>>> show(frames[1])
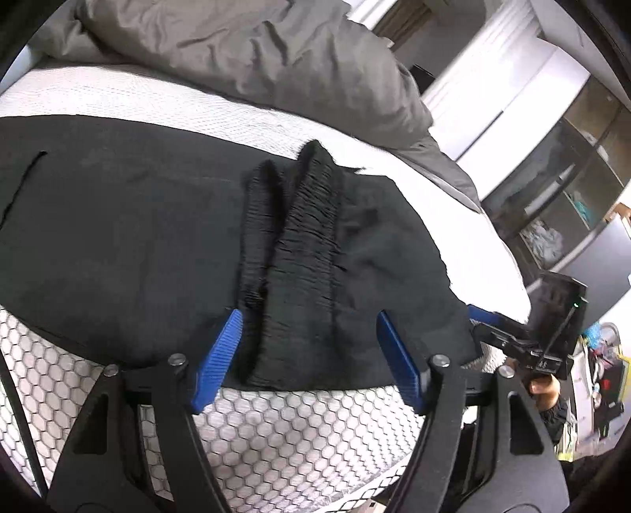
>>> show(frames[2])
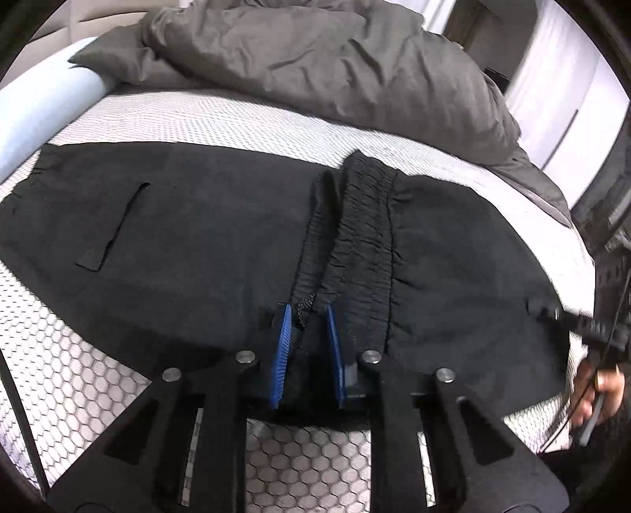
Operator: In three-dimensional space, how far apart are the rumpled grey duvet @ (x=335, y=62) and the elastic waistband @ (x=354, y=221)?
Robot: A string stretched from the rumpled grey duvet @ (x=335, y=62) to the elastic waistband @ (x=354, y=221) would measure 15.2 in.
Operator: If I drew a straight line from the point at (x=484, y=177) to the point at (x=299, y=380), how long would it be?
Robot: Between the point at (x=484, y=177) and the point at (x=299, y=380), the distance is 26.4 in.
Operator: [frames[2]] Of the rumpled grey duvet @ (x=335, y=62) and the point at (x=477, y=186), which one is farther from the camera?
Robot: Looking at the point at (x=477, y=186) and the rumpled grey duvet @ (x=335, y=62), the one further back is the point at (x=477, y=186).
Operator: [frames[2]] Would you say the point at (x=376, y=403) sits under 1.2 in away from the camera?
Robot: no
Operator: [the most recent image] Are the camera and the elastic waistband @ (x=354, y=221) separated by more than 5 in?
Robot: yes
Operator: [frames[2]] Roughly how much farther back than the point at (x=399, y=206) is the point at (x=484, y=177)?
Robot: The range offset of the point at (x=484, y=177) beyond the point at (x=399, y=206) is 12.0 in.
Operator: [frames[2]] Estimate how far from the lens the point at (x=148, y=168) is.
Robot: The distance between the lens and the point at (x=148, y=168) is 7.2 in.
